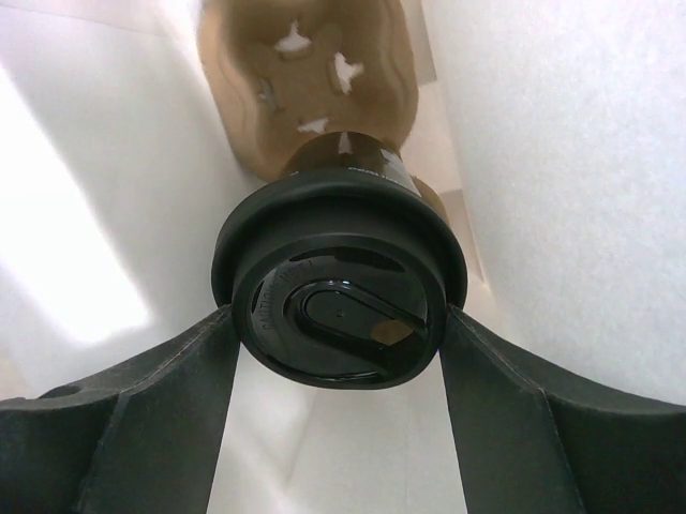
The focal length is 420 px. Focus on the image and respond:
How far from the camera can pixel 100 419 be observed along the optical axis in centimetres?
6.3

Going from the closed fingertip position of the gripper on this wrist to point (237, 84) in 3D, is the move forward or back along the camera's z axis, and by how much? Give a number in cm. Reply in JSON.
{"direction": "forward", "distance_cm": 6.8}

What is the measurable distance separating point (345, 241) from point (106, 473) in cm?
7.7

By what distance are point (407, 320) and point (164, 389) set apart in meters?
0.077

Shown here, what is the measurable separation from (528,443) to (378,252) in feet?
0.208

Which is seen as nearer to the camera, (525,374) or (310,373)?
(525,374)

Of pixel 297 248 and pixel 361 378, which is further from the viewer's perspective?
pixel 361 378

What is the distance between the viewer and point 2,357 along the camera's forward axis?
0.673ft

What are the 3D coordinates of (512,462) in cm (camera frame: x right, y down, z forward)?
(3.4, 4.0, 8.4)

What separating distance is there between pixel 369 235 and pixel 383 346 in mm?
45

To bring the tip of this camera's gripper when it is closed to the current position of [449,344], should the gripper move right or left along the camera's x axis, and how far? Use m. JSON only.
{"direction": "right", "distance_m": 0.035}

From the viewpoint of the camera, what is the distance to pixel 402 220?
0.432 ft

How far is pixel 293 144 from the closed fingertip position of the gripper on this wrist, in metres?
0.120

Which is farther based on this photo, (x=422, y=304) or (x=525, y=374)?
(x=422, y=304)

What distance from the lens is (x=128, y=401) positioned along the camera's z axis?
0.071m

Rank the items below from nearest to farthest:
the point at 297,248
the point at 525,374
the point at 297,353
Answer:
1. the point at 525,374
2. the point at 297,248
3. the point at 297,353

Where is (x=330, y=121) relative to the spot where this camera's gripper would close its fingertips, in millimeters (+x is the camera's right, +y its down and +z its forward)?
(-5, -94, 76)

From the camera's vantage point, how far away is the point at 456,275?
0.462 ft

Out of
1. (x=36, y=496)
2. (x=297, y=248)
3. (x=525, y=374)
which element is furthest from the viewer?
(x=297, y=248)

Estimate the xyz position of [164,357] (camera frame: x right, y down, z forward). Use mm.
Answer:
(-41, 22, 95)

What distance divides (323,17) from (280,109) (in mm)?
49

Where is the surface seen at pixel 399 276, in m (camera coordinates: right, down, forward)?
(0.017, 0.005, 0.131)

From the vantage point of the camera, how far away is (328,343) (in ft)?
0.469

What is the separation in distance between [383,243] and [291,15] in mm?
142

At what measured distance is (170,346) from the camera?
0.103m

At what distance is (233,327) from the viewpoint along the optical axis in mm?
136

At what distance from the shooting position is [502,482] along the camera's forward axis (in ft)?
0.293
